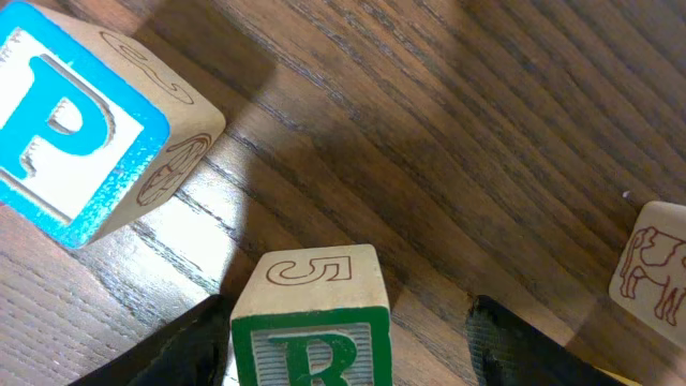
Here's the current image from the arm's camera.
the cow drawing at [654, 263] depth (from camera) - 8.6 centimetres.
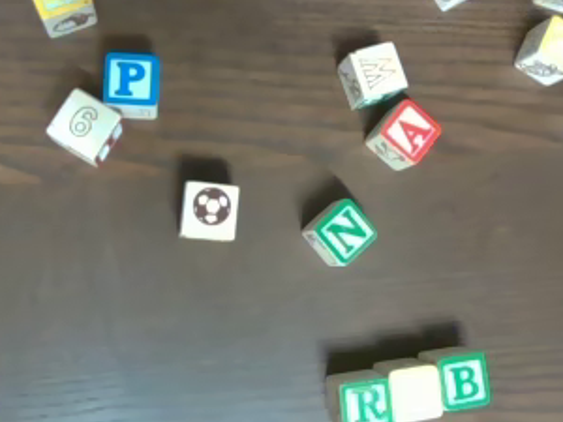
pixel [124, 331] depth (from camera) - 35.4 centimetres.
